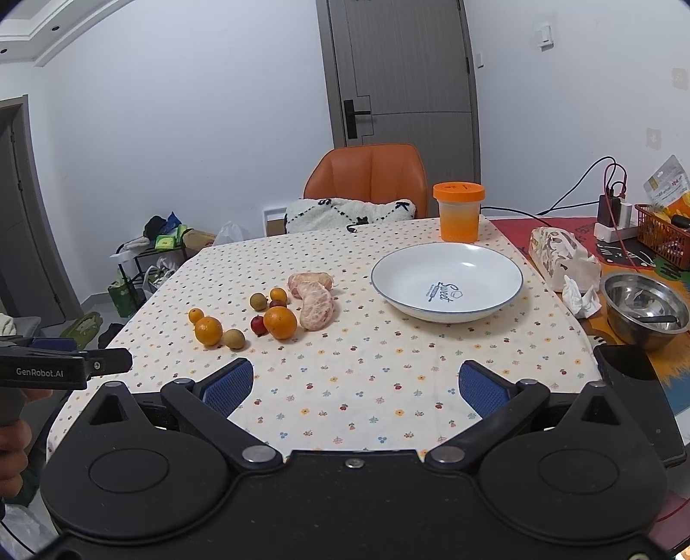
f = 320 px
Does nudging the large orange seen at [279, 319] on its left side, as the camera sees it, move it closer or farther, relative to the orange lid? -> closer
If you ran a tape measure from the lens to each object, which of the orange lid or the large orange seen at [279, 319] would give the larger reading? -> the orange lid
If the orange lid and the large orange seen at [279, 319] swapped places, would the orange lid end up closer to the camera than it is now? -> yes
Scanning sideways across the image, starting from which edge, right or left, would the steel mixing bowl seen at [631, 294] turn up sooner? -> right
